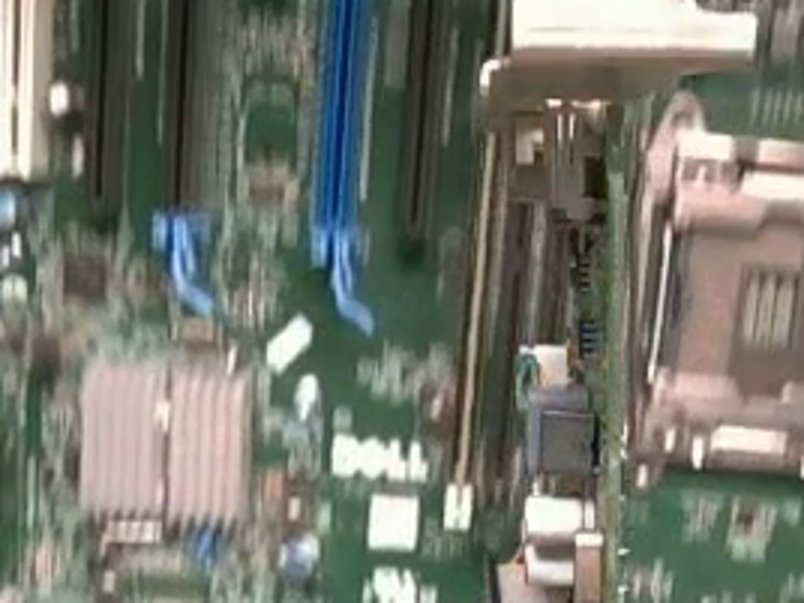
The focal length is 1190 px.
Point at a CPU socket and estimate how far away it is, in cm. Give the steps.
Location: (775, 244)
Edge pixels: (754, 473), (786, 142)
Size in pixels = sqrt((786 - 754)^2 + (473 - 142)^2) = 333 px
Physical size: about 8.8 cm
Distance = focal length * physical size / size in pixels = 1190 * 8.8 / 333 = 31.4 cm
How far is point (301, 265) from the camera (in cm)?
31.5
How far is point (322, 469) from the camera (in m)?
0.325
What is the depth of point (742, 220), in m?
0.307
